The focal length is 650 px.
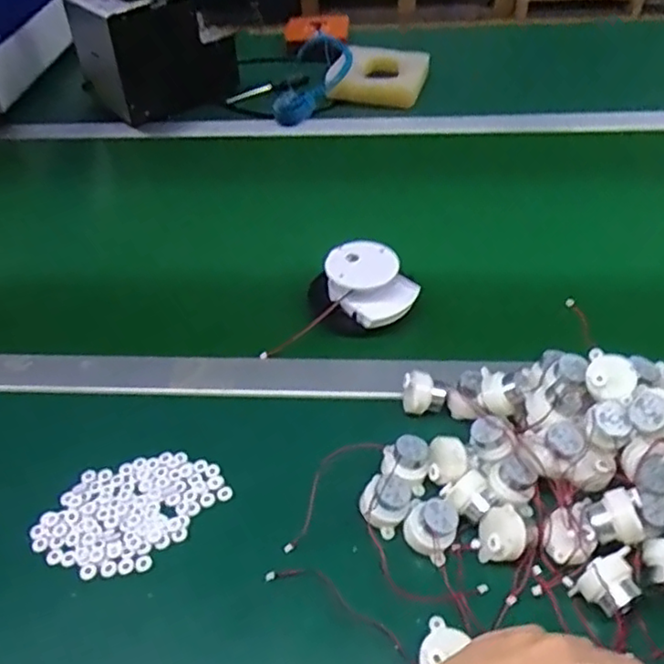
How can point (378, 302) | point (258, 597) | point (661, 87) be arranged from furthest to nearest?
1. point (661, 87)
2. point (378, 302)
3. point (258, 597)

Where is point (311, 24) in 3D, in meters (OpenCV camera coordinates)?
(-0.033, -0.491, 1.036)

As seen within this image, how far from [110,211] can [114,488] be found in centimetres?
64.1

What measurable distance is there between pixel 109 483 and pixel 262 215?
61.7 cm

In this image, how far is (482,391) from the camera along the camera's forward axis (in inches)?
18.84

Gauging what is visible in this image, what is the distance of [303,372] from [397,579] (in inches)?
7.44

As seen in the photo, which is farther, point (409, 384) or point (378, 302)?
point (378, 302)

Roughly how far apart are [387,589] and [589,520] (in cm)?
13.3

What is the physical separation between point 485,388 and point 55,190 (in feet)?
2.43

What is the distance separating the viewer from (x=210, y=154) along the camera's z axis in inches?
35.24

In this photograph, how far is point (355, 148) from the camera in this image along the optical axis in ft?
2.96

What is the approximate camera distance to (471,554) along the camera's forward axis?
41.9 cm

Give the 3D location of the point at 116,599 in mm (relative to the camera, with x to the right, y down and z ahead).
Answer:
(-140, 173, 421)

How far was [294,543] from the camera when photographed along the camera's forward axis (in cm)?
42.7

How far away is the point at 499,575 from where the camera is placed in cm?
41.1

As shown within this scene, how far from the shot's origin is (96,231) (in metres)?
1.04

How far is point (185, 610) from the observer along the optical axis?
41.9 centimetres

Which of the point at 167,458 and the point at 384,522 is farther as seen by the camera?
the point at 167,458

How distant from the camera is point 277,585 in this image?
41.8cm

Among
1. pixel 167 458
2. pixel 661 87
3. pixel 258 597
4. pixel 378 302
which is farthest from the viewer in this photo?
pixel 661 87

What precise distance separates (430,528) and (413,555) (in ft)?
0.09

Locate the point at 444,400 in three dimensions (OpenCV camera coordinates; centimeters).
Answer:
(8.6, 5.3, 49.7)

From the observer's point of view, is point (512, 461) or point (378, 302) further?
point (378, 302)
